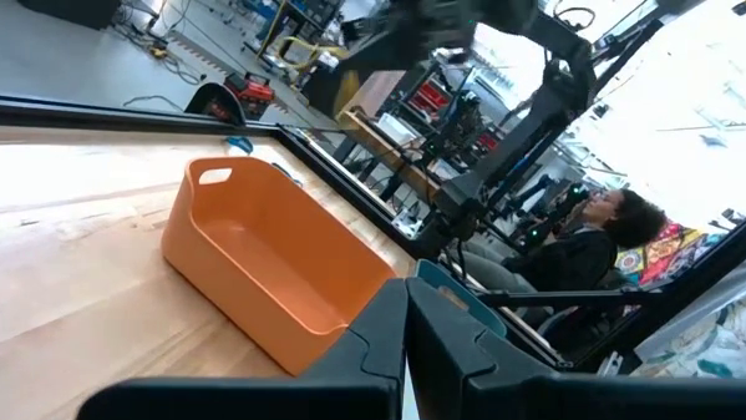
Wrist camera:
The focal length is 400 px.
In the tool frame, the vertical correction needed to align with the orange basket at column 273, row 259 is 12.4 cm down.
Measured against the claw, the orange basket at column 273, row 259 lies left.
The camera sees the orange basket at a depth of 43.1 cm.
